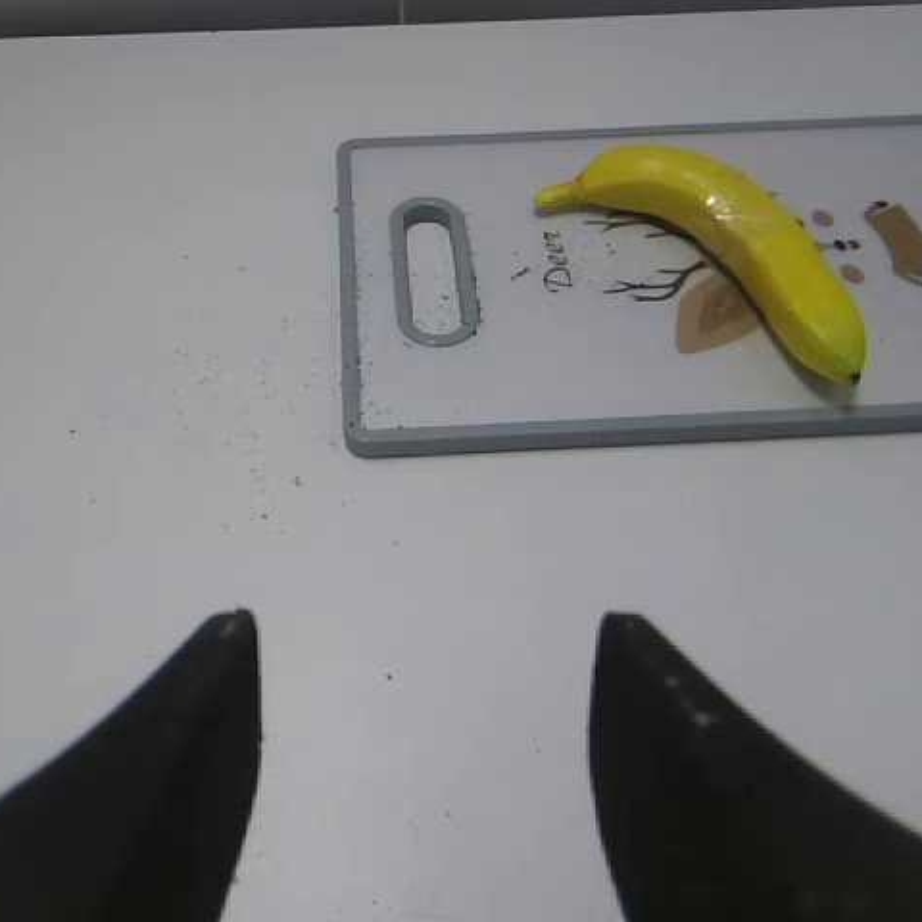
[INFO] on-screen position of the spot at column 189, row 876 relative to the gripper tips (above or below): below
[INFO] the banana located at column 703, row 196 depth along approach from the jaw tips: 0.373 metres
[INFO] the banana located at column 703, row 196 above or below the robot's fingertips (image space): above
